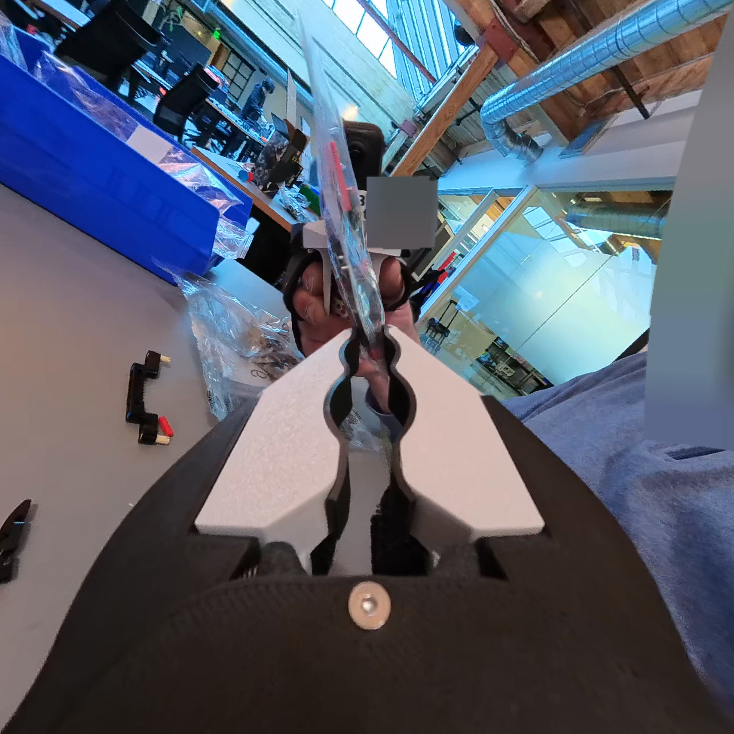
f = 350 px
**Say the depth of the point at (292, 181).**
272.4 cm

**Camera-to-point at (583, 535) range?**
6.1 cm

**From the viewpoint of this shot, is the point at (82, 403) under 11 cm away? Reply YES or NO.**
NO

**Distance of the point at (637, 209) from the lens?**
327.8 cm

